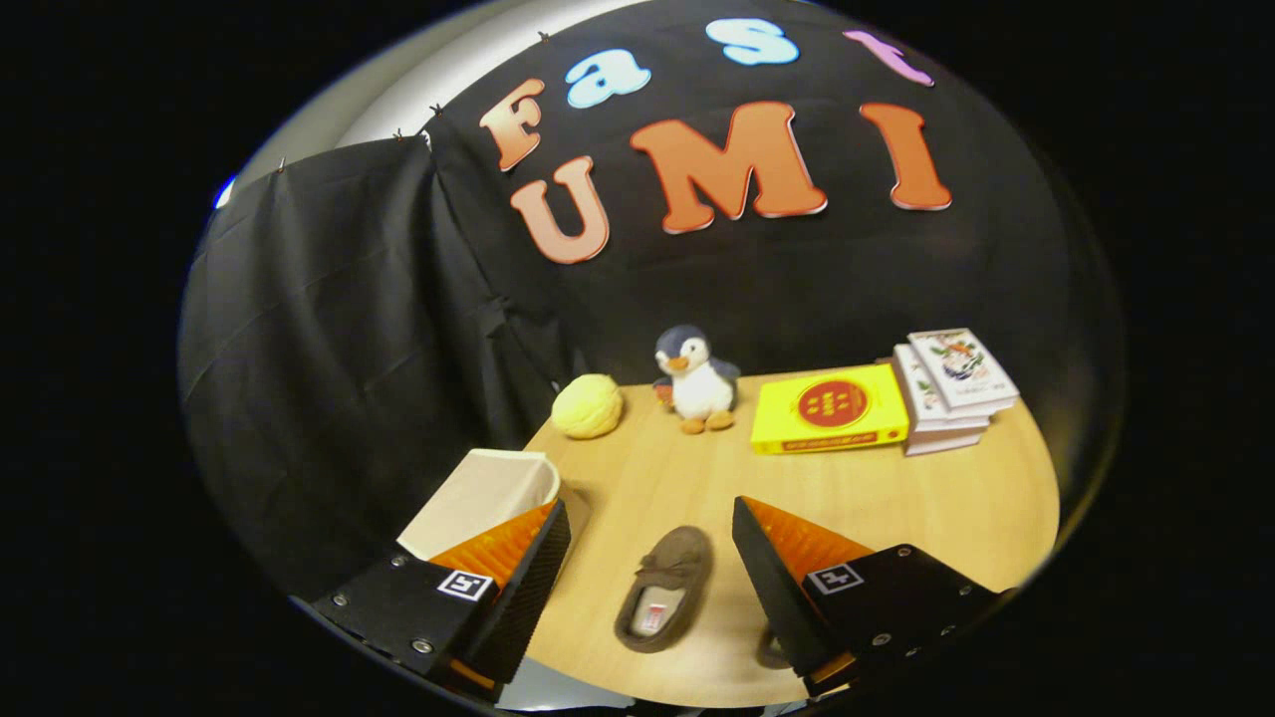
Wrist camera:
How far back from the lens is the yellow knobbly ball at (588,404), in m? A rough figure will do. about 0.70 m
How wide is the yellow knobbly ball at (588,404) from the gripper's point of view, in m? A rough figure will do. about 0.15 m
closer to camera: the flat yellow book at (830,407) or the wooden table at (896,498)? the wooden table
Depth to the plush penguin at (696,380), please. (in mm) about 629 mm
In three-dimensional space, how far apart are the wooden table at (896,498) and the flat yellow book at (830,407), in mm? about 230 mm
